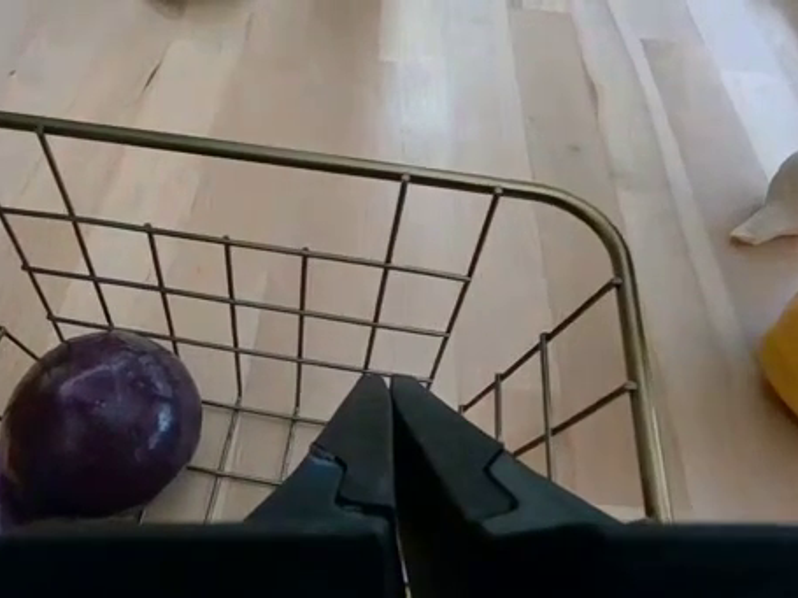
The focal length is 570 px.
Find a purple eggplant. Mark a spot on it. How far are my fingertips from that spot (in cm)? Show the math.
Where the fingertips would meet: pixel (381, 416), depth ≈ 10.9 cm
Purple eggplant: pixel (104, 411), depth ≈ 18.6 cm
Forward = object depth - fingertip depth = 18.6 - 10.9 = 7.7 cm
Right of the fingertips ≈ -8.3 cm
Down from the fingertips ≈ 1.1 cm
Straight-line distance = sqrt(forward^2 + right^2 + down^2) = sqrt(7.7^2 + (-8.3)^2 + 1.1^2) = 11.4 cm
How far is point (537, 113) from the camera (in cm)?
36.6
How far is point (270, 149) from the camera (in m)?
0.155
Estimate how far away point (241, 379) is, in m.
0.252
